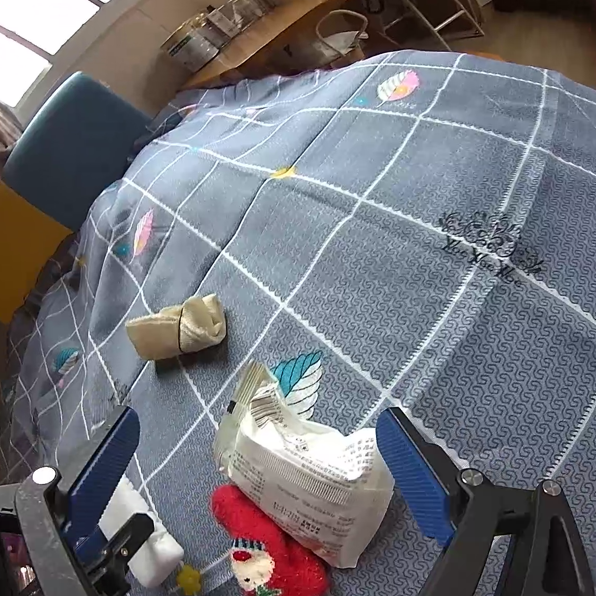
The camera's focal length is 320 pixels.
Carrying the white packet at <323, 484> to the beige cloth at <196, 324> means a horizontal move to the left in the frame.
Relative to the beige cloth at <196, 324>, the red Santa sock at <277, 573> in camera depth is closer.
Along the camera's depth axis, the white packet at <323, 484> relative to the beige cloth at <196, 324> is closer.
Toward the beige cloth at <196, 324>, the white packet at <323, 484> must move in the image in this vertical direction: up.
Toward the red Santa sock at <277, 573>, the beige cloth at <196, 324> must move in the image in this vertical direction: down.
